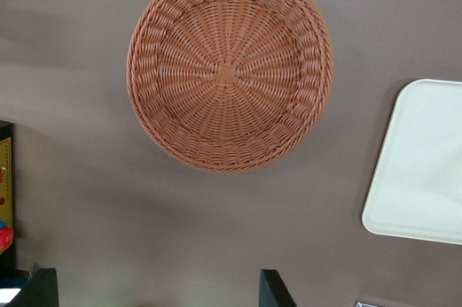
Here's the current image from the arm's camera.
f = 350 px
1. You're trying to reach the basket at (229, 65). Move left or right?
Right
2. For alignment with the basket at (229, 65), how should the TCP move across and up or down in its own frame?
Right 8.0cm; up 14.3cm
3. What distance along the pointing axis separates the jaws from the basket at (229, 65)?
About 39.4cm
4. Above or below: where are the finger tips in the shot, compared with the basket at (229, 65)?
Below
